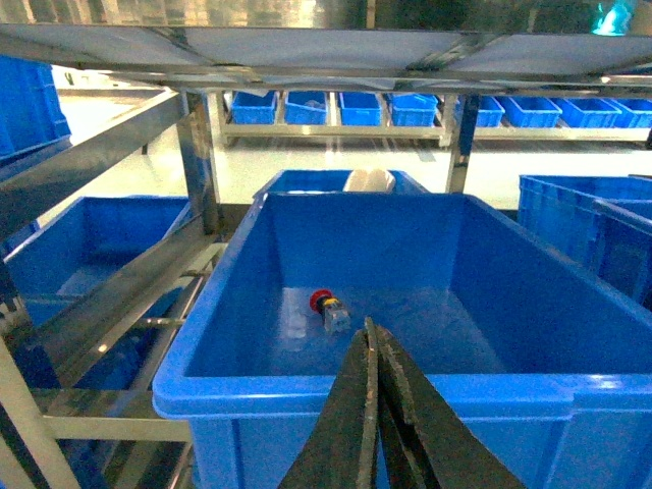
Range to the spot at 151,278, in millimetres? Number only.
780
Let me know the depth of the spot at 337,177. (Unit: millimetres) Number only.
1085
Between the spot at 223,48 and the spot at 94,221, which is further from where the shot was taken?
spot at 94,221
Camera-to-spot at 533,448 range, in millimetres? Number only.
255
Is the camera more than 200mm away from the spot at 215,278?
yes
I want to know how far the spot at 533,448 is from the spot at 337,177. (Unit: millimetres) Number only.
898
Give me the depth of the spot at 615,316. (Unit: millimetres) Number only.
331
